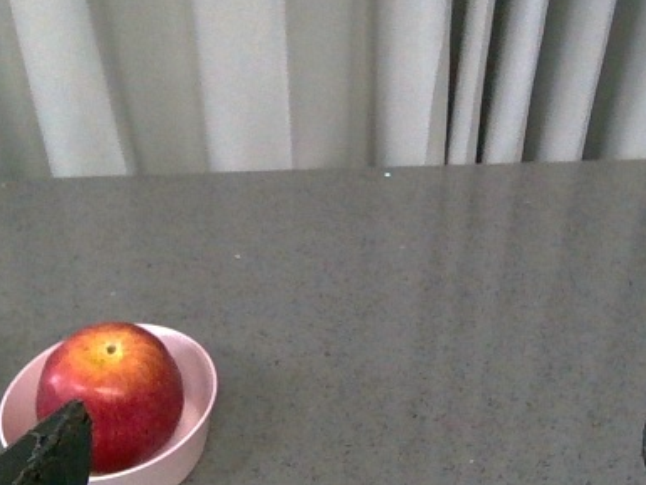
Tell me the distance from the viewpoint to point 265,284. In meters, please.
0.550 meters

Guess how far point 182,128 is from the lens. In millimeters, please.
737 millimeters

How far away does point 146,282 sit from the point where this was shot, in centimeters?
55.3 centimeters

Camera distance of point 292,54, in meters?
0.674 meters

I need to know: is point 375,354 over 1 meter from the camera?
no

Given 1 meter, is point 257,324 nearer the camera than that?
yes

